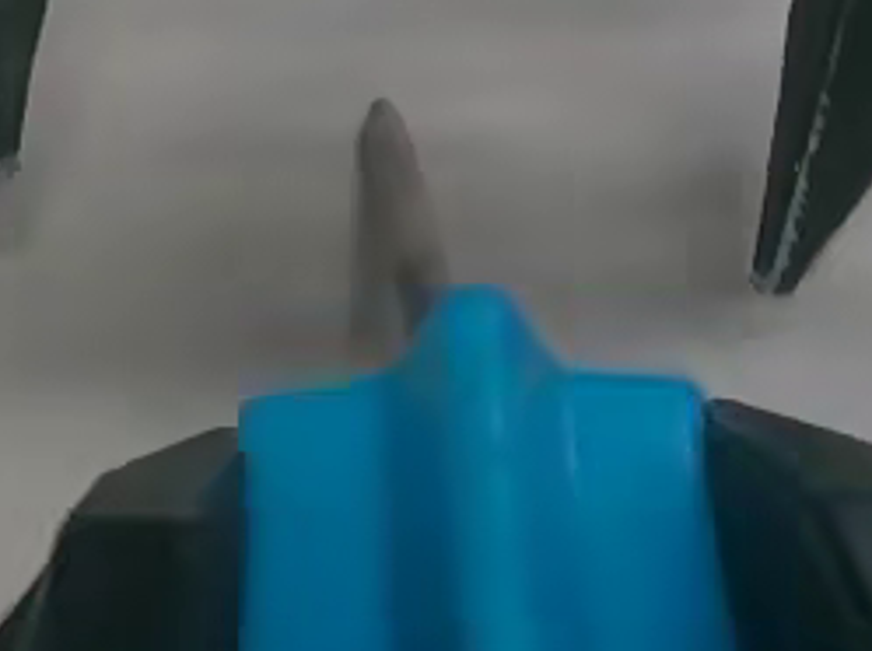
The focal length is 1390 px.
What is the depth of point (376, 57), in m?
0.15
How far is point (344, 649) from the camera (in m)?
0.08
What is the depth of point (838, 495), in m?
0.07
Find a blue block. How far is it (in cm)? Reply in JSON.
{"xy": [485, 617], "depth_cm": 7.5}
